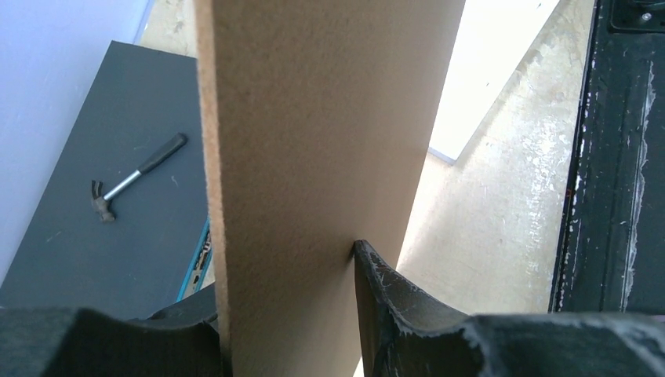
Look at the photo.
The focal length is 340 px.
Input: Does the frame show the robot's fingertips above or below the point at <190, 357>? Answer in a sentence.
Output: In the frame, the robot's fingertips are above the point at <190, 357>.
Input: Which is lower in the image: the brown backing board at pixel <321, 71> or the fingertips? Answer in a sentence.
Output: In the image, the fingertips appear lower than the brown backing board at pixel <321, 71>.
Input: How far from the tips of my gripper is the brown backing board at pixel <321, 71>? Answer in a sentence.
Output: It measures 91 millimeters.
